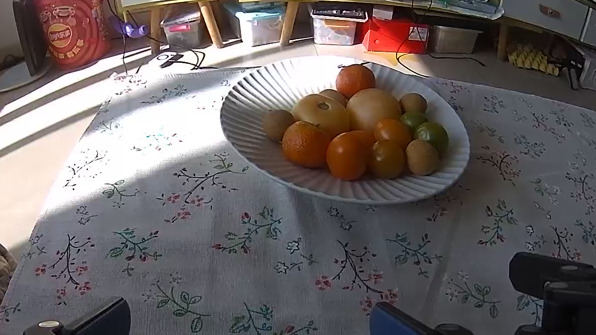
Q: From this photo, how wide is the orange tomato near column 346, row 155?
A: 2.9 centimetres
